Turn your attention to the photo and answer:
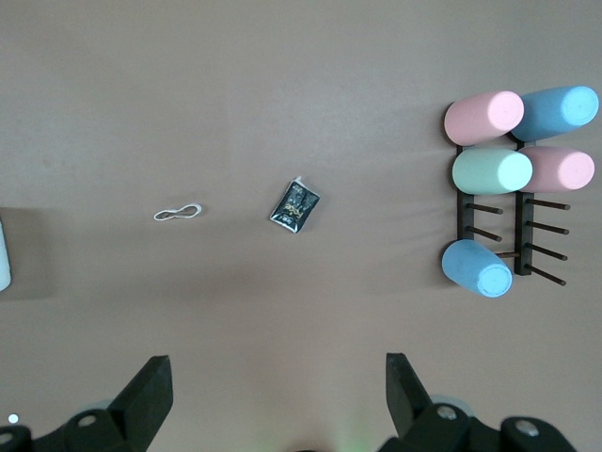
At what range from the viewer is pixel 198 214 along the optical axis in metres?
0.620

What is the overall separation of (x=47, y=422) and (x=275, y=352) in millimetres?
451

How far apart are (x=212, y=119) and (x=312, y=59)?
18.9cm

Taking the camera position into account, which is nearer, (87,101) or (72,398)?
(87,101)

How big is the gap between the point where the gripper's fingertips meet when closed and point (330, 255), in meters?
0.484

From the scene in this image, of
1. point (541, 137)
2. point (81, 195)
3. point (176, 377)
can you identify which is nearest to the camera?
point (541, 137)

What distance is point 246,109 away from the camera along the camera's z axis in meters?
0.594

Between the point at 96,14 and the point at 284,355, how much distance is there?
64.5cm

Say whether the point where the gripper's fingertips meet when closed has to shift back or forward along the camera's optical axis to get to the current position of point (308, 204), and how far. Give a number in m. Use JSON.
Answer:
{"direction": "forward", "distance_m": 0.439}

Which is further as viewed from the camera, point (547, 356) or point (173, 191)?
point (547, 356)

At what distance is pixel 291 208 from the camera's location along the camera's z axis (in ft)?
1.973

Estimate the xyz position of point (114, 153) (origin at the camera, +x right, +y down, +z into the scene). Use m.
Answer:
(-0.312, -0.121, 0.597)

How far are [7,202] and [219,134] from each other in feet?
1.226

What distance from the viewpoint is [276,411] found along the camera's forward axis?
695 millimetres

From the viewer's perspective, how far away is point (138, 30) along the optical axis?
0.564m

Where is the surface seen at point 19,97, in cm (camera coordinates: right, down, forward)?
(-45.1, -20.6, 57.2)

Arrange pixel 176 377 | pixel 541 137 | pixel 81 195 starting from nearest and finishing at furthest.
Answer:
1. pixel 541 137
2. pixel 81 195
3. pixel 176 377

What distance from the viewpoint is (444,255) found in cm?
63.8

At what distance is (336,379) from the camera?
688 millimetres

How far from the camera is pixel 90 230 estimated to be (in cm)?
61.7

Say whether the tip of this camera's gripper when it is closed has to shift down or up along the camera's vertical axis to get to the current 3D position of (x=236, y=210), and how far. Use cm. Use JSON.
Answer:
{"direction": "up", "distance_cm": 8.9}

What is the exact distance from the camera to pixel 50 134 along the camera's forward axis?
1.920ft

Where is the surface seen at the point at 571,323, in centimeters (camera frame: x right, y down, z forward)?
(51.0, 18.3, 68.6)

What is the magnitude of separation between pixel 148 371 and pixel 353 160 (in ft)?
1.742

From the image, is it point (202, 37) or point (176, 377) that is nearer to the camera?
point (202, 37)

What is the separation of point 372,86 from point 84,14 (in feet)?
1.517

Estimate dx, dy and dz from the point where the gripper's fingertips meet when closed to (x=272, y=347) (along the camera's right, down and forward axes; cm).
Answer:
(-4.6, 16.3, 50.8)
